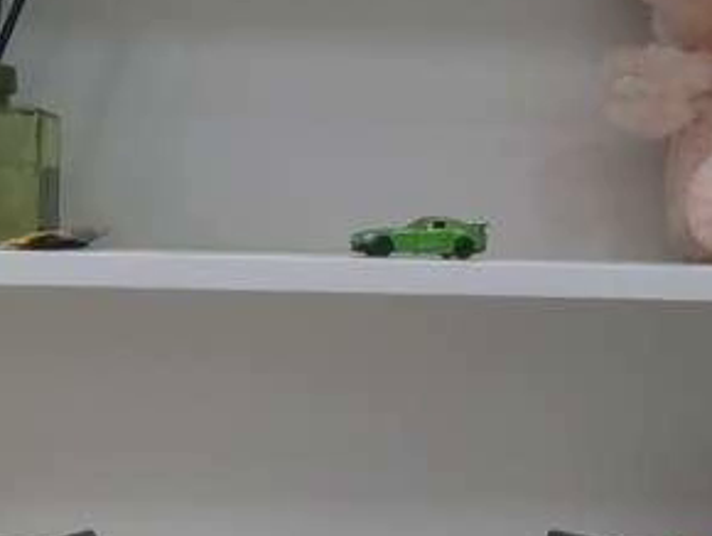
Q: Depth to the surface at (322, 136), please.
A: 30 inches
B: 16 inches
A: A
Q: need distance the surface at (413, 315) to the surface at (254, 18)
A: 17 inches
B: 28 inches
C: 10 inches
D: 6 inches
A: C
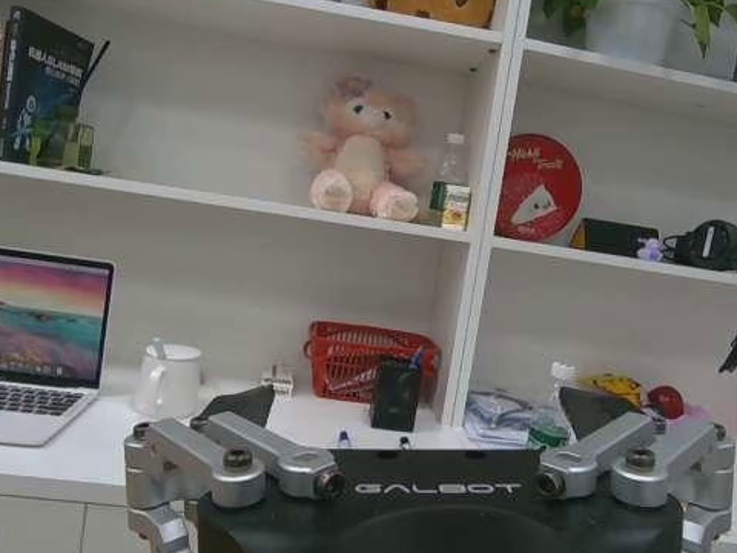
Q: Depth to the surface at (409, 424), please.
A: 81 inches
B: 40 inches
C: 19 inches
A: B
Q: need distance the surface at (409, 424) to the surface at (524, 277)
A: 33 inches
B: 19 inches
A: B
